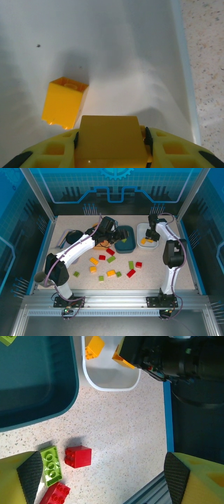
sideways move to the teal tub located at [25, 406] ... left: 12.7 centimeters
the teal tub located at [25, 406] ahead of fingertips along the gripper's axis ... 17.3 centimeters
